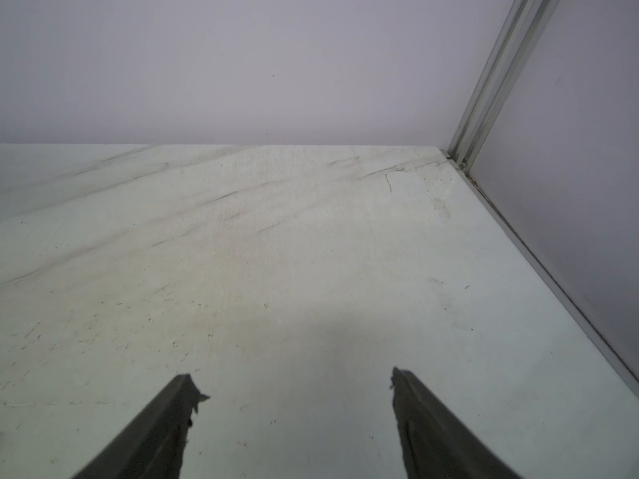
(1) How far is point (281, 286) from where the picture was taken, in centimeters?
Solution: 24.0
(2) What's the distance between point (59, 69) and point (209, 64), in centimeters?
Solution: 19.1
(3) From where this photo was taken, how far away is point (209, 64), in centimeters?
Solution: 33.6
(4) Please determine whether point (549, 447) is closer to the camera than point (319, 214). (Y/N)
Solution: Y
(5) How far from the camera would you say point (59, 69) is, in centimeters?
Solution: 30.7
(6) Range to point (357, 277), in centimeters?
Solution: 25.7
(7) If you stretched a string from point (319, 214) straight to point (549, 447), how long would it be, in centimeters?
Solution: 24.0
